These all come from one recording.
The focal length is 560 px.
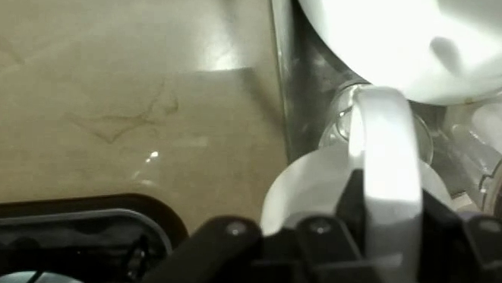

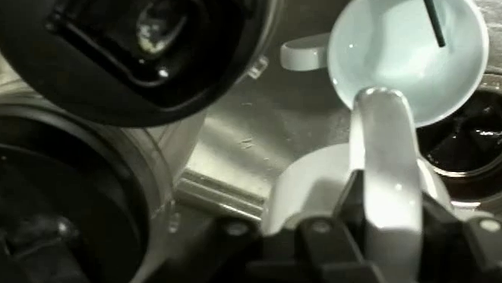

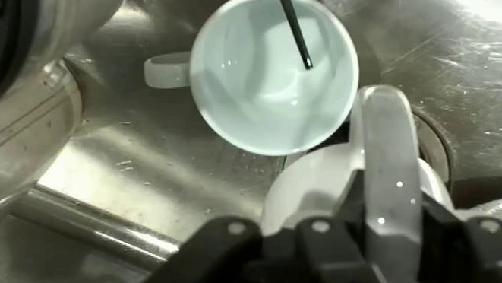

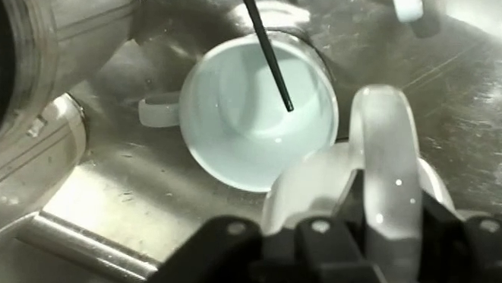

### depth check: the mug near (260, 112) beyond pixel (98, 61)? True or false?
true

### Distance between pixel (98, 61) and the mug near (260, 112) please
about 112 mm

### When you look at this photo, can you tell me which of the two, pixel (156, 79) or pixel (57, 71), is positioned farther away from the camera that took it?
pixel (156, 79)

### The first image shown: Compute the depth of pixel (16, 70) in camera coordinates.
about 259 mm

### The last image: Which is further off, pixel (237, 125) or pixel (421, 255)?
pixel (237, 125)

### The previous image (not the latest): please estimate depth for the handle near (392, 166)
about 146 mm

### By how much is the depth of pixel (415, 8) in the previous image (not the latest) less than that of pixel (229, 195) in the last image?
67 mm

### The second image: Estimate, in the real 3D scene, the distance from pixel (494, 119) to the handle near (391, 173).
about 289 mm

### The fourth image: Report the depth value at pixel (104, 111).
about 396 mm

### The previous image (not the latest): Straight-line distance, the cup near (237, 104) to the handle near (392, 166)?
about 189 mm

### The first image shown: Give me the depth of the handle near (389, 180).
about 142 mm

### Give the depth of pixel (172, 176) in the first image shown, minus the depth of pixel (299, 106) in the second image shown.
-134 mm

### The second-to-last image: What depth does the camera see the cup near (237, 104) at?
about 327 mm

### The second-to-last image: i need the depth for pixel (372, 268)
about 98 mm

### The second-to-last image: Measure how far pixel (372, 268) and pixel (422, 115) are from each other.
about 280 mm

